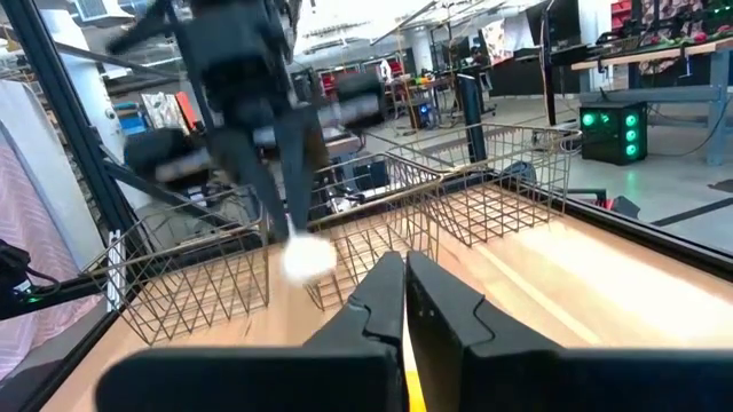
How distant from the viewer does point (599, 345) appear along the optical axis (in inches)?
12.37

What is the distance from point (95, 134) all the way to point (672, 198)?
2794 millimetres

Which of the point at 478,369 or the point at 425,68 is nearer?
the point at 478,369

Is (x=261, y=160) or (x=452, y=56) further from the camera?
(x=452, y=56)

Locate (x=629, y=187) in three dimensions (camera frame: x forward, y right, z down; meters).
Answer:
(2.511, 1.773, -0.125)

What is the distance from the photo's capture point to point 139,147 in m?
0.243

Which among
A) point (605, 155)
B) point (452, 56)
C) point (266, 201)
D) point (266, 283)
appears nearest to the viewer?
point (266, 201)

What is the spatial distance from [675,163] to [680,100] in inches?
17.99

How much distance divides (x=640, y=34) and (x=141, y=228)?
148.08 inches

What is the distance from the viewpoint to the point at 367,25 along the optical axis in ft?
14.676

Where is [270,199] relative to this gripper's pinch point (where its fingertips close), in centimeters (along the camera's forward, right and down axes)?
(12.9, -7.2, -2.2)

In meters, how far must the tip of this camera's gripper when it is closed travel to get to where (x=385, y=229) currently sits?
0.564

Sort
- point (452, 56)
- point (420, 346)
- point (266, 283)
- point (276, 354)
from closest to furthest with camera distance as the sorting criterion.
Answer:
point (276, 354) < point (420, 346) < point (266, 283) < point (452, 56)

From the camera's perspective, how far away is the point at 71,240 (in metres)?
2.927

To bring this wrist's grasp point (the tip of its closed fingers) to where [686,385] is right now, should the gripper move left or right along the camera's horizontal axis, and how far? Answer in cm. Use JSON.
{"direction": "right", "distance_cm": 2.0}

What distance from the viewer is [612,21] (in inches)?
132.91

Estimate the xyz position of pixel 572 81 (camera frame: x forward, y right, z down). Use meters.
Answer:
(3.501, 1.930, -1.166)

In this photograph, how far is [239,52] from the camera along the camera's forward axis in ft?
0.711

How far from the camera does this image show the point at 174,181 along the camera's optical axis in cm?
27.4

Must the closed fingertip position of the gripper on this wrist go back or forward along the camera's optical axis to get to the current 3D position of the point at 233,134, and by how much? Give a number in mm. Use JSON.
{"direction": "forward", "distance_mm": 135}

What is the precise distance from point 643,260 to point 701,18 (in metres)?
3.415

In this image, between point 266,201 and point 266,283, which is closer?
point 266,201

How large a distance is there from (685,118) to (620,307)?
12.274 feet

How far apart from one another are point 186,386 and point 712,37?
358.9cm

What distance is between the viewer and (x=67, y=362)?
48.8 cm

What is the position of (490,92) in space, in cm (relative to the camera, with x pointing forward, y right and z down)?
(456.2, 151.0, -138.7)

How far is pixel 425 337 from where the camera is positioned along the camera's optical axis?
0.080 metres
